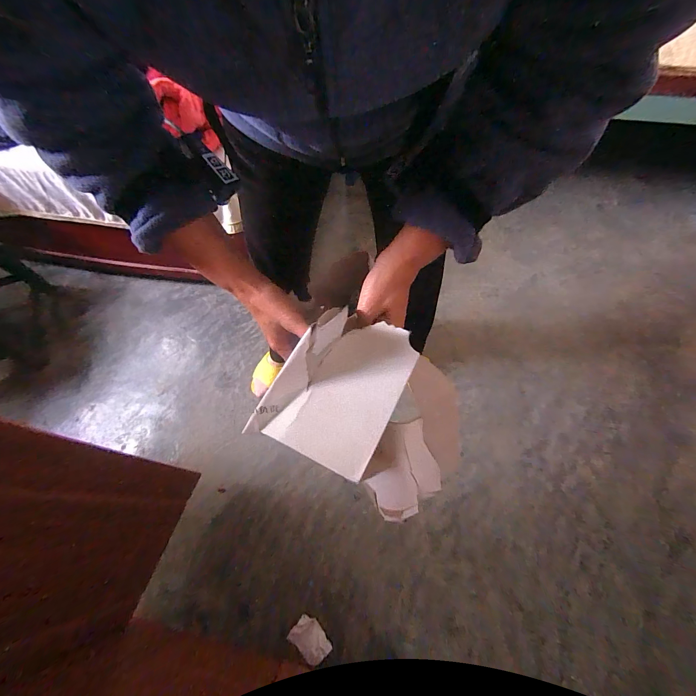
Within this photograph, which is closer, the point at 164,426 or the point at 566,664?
the point at 566,664

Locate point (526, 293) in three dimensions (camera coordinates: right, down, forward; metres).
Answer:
(0.655, -0.199, 1.160)

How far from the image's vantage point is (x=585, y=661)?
72.1 cm

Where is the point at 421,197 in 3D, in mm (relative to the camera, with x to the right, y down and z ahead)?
(78, -161, 336)

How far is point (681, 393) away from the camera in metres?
0.967

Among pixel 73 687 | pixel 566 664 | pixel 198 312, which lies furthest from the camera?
pixel 198 312

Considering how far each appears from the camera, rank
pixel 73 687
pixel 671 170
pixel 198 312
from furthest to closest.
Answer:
pixel 671 170 > pixel 198 312 > pixel 73 687

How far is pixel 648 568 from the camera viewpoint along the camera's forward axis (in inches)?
30.26

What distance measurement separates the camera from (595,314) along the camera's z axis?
3.687ft

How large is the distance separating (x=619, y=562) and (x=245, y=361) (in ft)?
3.762

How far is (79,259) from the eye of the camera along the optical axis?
3.905 ft

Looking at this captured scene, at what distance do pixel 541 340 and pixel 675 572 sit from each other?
0.663 m

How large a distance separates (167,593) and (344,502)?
0.459 metres

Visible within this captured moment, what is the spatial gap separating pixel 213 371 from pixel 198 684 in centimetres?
74.8

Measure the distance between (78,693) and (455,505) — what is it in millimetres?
869

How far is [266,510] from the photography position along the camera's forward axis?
849 mm

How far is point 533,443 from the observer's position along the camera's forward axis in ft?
2.993

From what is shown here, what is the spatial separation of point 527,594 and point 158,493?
887 millimetres

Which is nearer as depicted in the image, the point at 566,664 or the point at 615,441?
the point at 566,664

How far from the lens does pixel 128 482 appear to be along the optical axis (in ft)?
1.976

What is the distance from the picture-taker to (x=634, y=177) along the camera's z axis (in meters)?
1.347

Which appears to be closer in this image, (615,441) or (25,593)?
(25,593)

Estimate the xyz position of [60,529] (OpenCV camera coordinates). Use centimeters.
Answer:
(-43.1, 27.3, 47.4)
